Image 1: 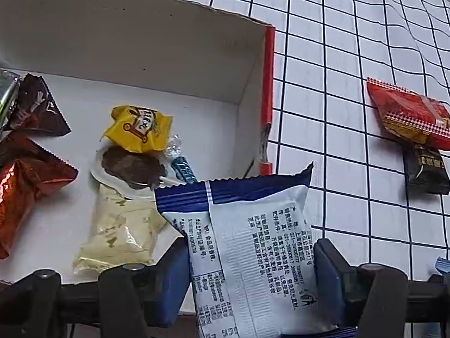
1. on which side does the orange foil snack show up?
right
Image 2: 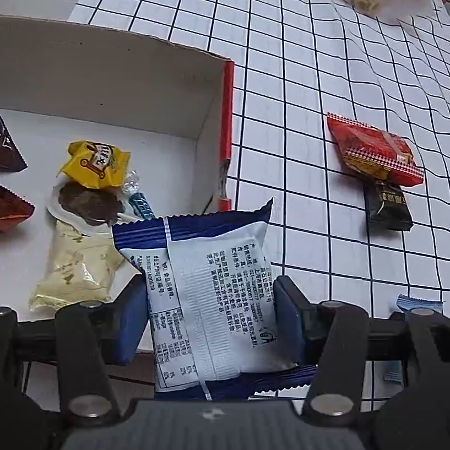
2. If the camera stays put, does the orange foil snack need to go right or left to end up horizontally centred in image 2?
left
